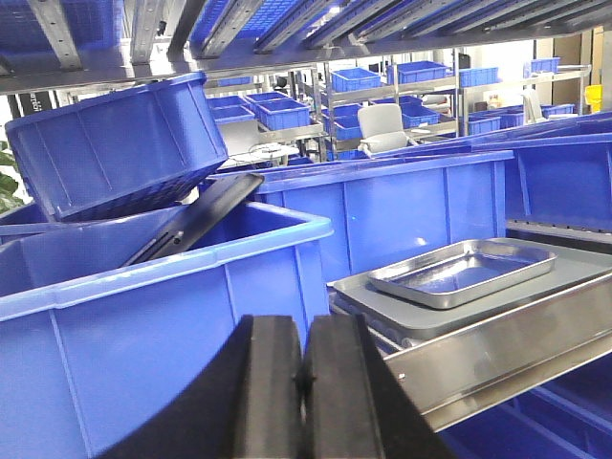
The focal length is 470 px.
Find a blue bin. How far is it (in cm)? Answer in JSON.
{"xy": [126, 152], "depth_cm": 84.3}
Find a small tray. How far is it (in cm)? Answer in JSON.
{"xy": [445, 277], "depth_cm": 72.0}
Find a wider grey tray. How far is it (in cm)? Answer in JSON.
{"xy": [400, 319], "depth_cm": 57.1}
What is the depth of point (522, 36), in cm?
155.9
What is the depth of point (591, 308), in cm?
53.6
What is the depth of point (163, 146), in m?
0.87
